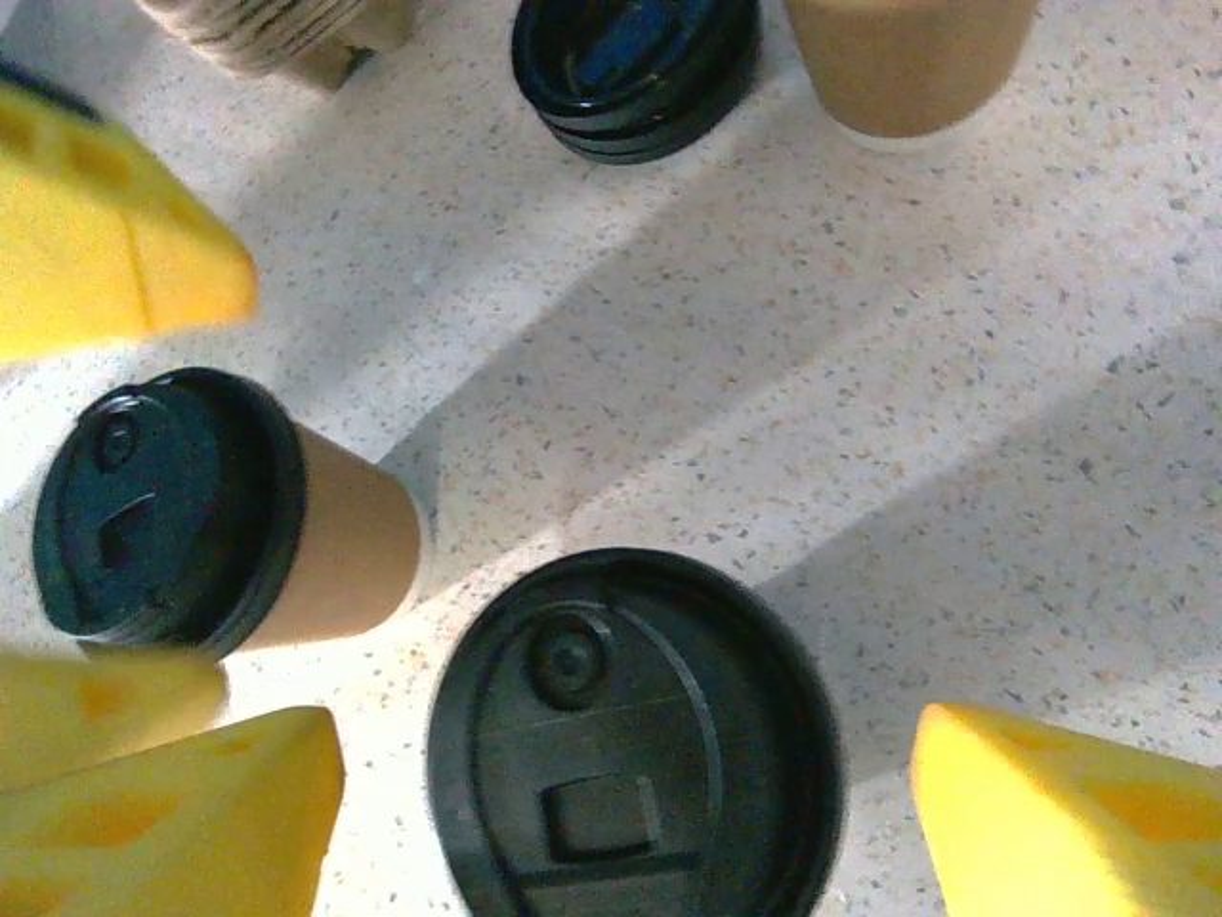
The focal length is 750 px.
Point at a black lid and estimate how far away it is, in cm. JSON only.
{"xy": [634, 749], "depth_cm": 13.7}
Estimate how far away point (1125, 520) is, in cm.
20.6
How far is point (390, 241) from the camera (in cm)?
32.7
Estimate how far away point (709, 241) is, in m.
0.272
